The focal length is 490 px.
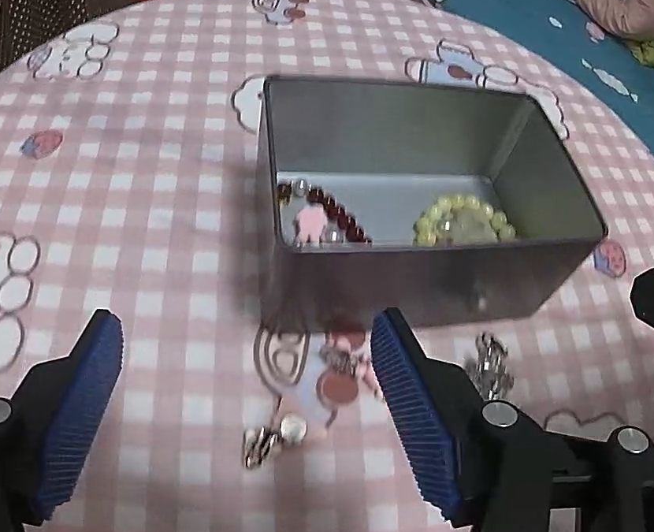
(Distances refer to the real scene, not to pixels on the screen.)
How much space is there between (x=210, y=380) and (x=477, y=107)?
18.4 cm

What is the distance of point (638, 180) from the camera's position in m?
0.32

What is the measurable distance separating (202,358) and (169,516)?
7.0cm

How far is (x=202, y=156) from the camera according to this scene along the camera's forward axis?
0.26 m

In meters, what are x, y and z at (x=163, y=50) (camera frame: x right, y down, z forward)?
(-0.115, -0.154, 0.310)

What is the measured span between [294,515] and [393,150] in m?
0.18

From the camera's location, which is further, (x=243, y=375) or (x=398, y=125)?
(x=398, y=125)

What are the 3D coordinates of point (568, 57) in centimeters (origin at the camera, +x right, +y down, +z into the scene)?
(60.0, -46.5, 99.2)

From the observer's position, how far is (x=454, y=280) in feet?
0.62

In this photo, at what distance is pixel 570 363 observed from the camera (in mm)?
229

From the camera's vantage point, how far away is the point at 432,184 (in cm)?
27.7

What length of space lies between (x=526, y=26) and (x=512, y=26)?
0.187 feet

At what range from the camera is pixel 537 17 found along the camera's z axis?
108.6 centimetres

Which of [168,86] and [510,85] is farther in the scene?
[510,85]

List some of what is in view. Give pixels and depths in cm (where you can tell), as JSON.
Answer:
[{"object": "yellow-green bead bracelet", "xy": [466, 219]}, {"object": "small silver earring", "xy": [276, 437], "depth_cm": 18.9}, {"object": "grey metal tin", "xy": [414, 290], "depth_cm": 19.3}, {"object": "round pink checked table", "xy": [131, 219], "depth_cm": 23.1}, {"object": "dark red bead bracelet", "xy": [335, 216]}, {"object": "blue cover", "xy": [643, 109], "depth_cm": 95.0}]

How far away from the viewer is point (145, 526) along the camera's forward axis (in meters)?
0.16

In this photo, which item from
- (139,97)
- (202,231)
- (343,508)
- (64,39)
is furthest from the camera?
(64,39)

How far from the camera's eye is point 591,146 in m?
0.33
